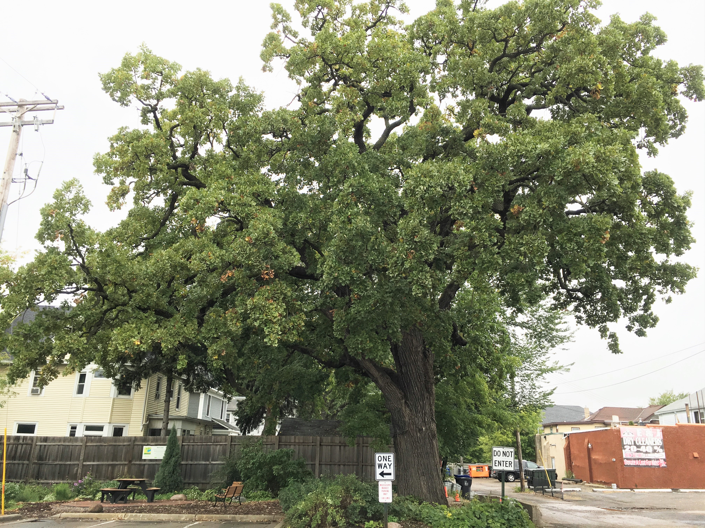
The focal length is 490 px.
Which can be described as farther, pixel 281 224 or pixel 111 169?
pixel 111 169

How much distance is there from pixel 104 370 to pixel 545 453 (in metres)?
29.6

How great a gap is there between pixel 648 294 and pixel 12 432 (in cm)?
3027

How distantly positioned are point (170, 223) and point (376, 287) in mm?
7897

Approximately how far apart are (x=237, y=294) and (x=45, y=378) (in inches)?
193

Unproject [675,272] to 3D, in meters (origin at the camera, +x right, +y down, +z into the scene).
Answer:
(8.21, 0.21, 12.52)

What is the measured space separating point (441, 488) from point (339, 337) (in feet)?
15.2

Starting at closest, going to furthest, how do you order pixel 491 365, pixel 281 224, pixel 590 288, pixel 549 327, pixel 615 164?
pixel 615 164, pixel 281 224, pixel 590 288, pixel 491 365, pixel 549 327

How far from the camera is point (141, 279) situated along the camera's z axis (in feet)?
38.4

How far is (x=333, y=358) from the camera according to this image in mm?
14195

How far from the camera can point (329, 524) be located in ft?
34.8

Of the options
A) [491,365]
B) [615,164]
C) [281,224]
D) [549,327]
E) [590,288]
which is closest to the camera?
[615,164]

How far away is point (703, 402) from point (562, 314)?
2346 centimetres

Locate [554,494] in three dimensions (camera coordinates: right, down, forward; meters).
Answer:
(9.85, 11.30, 24.06)

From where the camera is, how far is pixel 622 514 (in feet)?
53.1

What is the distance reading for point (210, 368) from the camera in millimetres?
19875

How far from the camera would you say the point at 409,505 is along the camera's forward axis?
1140cm

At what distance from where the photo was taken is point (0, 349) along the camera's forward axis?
11164 mm

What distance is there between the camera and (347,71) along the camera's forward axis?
1336 cm

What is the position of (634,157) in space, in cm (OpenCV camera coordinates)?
(582, -219, 1014)

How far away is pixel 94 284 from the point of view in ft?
37.8

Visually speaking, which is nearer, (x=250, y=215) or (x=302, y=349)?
(x=250, y=215)

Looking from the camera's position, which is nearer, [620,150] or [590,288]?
[620,150]
